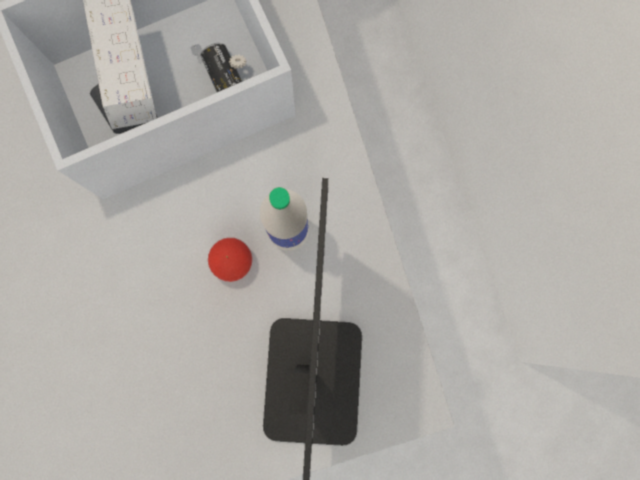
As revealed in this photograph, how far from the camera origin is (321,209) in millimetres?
764

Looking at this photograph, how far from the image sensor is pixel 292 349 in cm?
119.4

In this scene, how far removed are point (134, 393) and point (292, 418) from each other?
0.954ft

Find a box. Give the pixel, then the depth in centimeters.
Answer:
(119, 62), 106.5 centimeters

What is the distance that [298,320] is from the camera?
1.202m

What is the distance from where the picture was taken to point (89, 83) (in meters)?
1.273

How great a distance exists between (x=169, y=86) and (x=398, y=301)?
23.76 inches

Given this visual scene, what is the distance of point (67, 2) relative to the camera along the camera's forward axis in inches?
44.00

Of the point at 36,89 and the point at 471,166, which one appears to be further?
the point at 471,166

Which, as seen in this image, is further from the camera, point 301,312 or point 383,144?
point 383,144

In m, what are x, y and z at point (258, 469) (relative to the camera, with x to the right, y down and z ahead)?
(-0.110, 0.410, 1.173)

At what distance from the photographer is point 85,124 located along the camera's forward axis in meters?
1.261

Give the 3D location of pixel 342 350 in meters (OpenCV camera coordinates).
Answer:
(0.041, 0.201, 1.194)

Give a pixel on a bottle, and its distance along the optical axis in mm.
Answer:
(285, 218), 1006 mm

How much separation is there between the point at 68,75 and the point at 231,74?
328mm

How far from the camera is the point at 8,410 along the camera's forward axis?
3.892 feet

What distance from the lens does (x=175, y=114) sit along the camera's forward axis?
40.92 inches

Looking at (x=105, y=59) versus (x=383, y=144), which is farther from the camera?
(x=383, y=144)

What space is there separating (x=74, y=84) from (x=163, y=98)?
176 mm
